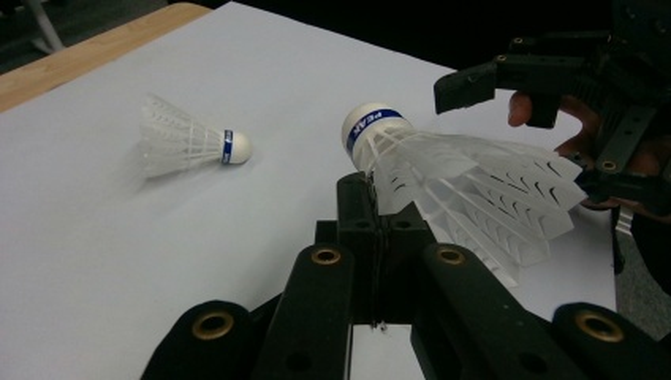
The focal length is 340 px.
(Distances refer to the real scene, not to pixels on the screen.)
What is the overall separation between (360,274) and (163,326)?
0.536ft

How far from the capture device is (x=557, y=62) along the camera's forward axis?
0.664ft

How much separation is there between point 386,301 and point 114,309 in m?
0.186

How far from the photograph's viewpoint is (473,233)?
10.6cm

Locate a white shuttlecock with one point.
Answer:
(466, 186)

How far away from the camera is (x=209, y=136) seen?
10.13 inches

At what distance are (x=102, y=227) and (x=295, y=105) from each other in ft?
0.648

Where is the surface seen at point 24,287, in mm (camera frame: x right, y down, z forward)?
(-183, 57, 201)

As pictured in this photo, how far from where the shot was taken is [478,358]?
50 millimetres

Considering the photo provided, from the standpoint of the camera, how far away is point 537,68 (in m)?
0.207

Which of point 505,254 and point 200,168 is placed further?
point 200,168

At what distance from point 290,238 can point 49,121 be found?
0.801 feet

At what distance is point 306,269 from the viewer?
6.9cm

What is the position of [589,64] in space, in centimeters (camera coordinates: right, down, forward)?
(14.9, -7.4, 19.8)

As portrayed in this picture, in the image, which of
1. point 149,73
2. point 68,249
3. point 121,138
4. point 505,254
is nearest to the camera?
point 505,254

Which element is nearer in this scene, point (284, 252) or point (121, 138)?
point (284, 252)

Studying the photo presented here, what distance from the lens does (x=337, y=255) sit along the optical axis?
0.074m

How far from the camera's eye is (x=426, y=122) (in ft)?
1.133
